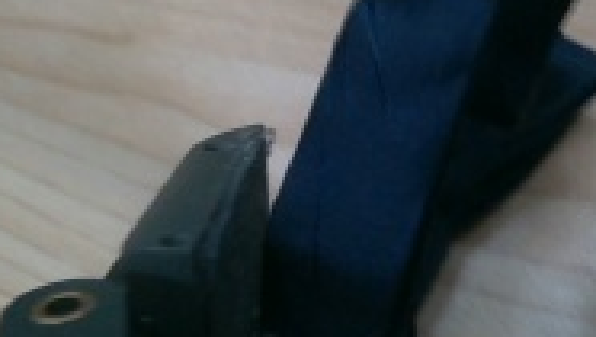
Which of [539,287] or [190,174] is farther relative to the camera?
[539,287]

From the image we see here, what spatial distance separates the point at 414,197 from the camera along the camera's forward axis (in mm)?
82

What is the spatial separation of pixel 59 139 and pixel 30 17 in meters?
0.04

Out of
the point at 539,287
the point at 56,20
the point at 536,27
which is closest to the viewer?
the point at 536,27

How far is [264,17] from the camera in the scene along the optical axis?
6.99 inches

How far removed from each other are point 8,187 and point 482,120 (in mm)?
119

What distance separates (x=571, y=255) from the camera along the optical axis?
12.9cm

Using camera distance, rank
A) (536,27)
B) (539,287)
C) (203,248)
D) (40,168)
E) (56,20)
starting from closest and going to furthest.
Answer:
(203,248)
(536,27)
(539,287)
(40,168)
(56,20)

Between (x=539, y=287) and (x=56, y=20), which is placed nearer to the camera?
(x=539, y=287)

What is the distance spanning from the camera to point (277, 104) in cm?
16.5

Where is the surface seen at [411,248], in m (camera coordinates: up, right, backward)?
(-0.009, 0.013, -0.079)

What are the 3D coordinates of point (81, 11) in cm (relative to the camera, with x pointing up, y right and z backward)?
(4.4, -5.9, -20.0)

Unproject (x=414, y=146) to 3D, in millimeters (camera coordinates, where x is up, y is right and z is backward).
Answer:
(3, 14, -82)

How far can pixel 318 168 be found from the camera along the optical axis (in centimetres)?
8.9

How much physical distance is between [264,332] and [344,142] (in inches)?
0.97

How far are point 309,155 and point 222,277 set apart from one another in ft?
0.07

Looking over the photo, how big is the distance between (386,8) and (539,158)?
6.7cm

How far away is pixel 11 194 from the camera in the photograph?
0.590ft

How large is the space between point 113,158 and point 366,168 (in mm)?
103

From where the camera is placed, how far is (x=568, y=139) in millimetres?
138

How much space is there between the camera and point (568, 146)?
13.8cm

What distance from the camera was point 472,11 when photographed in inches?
3.23

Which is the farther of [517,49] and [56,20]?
[56,20]
